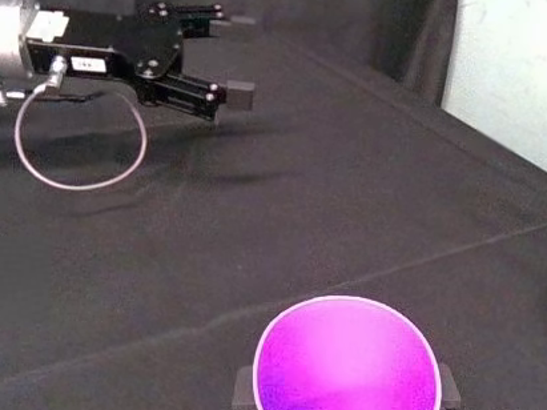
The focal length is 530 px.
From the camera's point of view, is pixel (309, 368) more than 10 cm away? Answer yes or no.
Yes
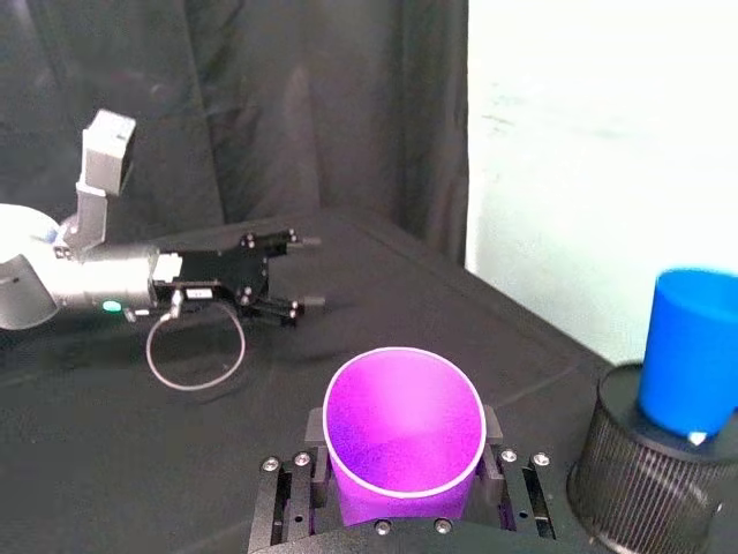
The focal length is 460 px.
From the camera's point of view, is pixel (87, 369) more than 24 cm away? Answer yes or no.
Yes
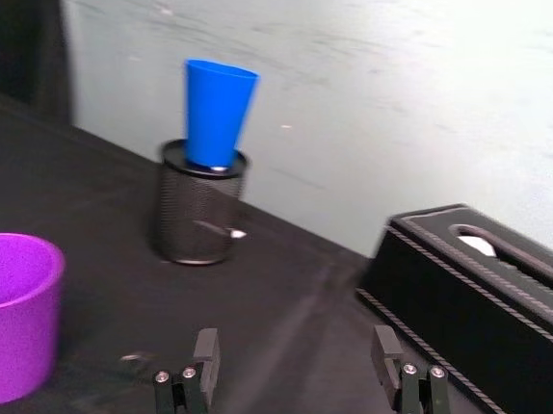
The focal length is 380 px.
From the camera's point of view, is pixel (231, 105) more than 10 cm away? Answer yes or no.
Yes
